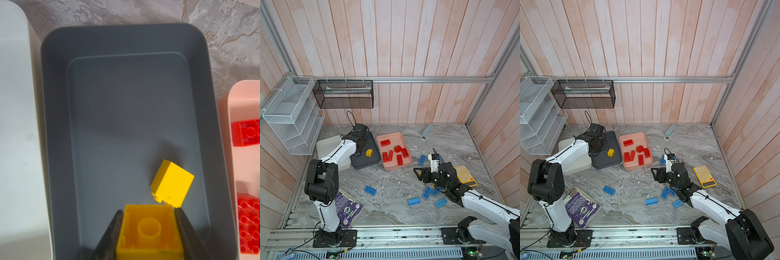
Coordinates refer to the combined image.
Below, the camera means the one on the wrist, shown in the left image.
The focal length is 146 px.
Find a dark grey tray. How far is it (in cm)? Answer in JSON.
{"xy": [53, 135], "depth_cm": 15.4}
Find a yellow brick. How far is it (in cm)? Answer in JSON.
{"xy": [149, 231], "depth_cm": 7.8}
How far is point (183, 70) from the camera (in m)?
0.209
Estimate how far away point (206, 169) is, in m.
0.194
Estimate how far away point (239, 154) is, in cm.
20.8
